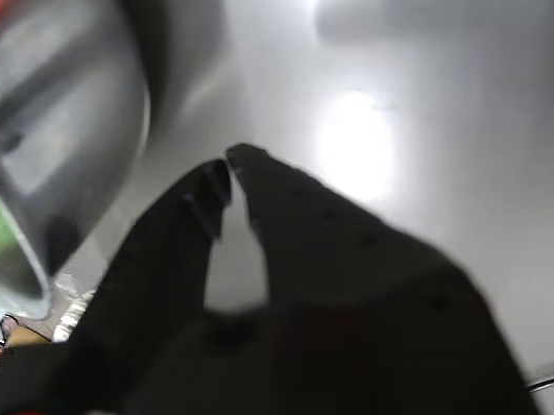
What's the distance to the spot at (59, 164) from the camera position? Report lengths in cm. Maybe 13.4cm.
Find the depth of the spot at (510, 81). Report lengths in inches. 5.1in or so.
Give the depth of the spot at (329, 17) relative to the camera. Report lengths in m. The camera is 0.142m from the spot at (329, 17).
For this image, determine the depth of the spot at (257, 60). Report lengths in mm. 167mm.
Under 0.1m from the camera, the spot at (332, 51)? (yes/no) no
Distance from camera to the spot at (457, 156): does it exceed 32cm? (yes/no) no
